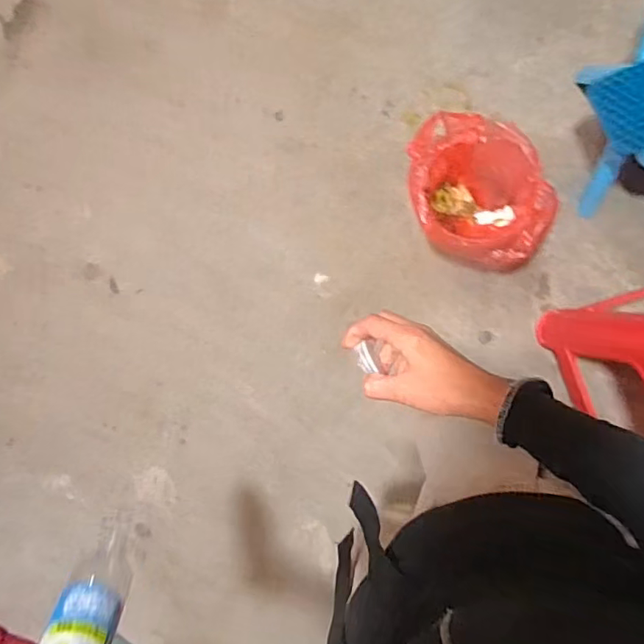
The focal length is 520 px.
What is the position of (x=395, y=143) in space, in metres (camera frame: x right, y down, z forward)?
(0.192, -0.472, 1.362)

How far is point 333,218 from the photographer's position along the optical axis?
53.75 inches

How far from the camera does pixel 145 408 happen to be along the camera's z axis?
4.713 feet

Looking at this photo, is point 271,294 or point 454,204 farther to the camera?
point 271,294

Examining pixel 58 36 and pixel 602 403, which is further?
pixel 58 36

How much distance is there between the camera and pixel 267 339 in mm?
1391

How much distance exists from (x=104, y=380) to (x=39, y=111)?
82.2 centimetres

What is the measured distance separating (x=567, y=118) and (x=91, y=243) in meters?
1.313

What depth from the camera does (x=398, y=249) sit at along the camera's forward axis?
4.349 ft

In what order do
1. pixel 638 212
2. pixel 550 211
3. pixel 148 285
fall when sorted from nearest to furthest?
1. pixel 550 211
2. pixel 638 212
3. pixel 148 285

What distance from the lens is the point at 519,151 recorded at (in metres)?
1.083

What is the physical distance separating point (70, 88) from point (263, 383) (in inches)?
40.57

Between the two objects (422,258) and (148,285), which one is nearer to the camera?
(422,258)

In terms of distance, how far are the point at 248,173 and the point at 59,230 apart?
0.617 m

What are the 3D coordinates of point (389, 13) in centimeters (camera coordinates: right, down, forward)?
(17.8, -82.1, 136.1)

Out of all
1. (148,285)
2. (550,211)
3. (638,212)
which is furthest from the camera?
(148,285)

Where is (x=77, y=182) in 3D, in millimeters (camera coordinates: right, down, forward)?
(-731, -417, 1512)

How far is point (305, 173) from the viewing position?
54.27 inches

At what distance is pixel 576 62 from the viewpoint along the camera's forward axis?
1253 millimetres

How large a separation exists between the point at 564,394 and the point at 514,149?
0.594m

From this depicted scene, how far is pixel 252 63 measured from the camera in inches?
54.75

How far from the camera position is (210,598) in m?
1.403

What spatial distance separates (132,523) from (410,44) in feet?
4.927
